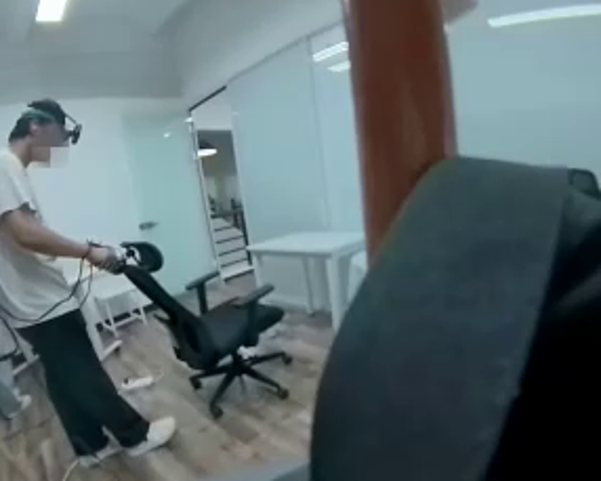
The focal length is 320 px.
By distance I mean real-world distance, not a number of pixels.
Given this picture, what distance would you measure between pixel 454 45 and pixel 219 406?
2.727 metres

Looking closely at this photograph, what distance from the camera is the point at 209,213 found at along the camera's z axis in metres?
4.308

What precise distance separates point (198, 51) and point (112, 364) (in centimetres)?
358.6

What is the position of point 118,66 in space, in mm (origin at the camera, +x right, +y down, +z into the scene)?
(-2198, -2169, 3516)

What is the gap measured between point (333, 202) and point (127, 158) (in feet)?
8.432

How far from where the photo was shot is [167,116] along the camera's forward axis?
3.957 metres

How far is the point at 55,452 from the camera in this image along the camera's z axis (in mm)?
1360

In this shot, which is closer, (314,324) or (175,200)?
(314,324)

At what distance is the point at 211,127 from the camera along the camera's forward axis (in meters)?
4.016

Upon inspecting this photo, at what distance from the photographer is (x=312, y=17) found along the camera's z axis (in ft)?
8.284

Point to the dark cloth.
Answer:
[501, 339]

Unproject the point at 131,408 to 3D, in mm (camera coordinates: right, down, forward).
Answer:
(-882, 812, 1375)

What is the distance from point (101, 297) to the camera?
307.1 cm

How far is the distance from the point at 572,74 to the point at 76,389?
3.010 meters

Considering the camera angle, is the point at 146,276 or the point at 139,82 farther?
the point at 139,82

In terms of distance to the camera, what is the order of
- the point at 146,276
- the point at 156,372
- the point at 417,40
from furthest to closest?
the point at 156,372 → the point at 146,276 → the point at 417,40

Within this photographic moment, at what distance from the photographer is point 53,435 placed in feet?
4.945

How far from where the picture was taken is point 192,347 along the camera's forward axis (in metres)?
1.502
